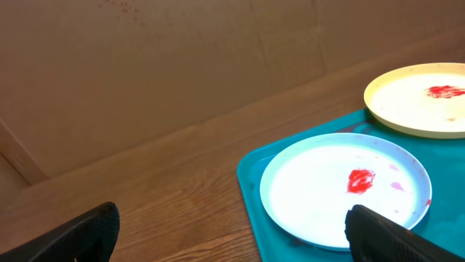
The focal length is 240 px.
the pale plate at <307, 200> L/R:
right
